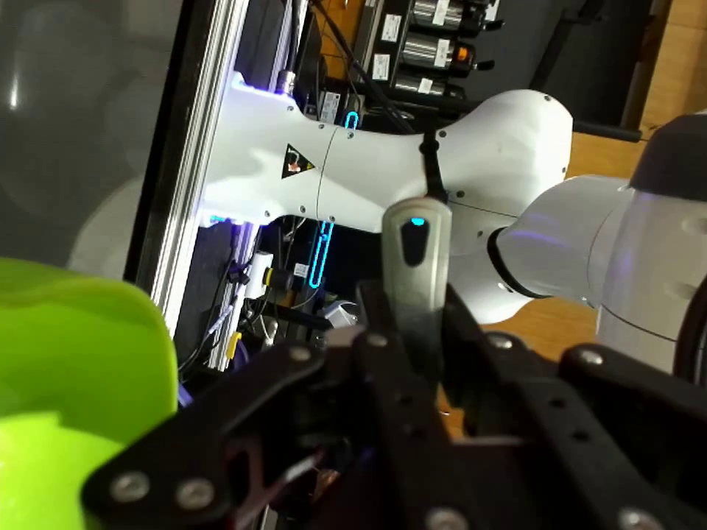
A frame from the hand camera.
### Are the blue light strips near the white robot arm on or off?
The blue light strips are on and glowing.

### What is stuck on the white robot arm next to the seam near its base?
A dark triangular warning label is on the white arm next to the seam.

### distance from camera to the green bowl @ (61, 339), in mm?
The scene depth at the green bowl @ (61, 339) is 174 mm.

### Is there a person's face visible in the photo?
No, there is no person's face visible.

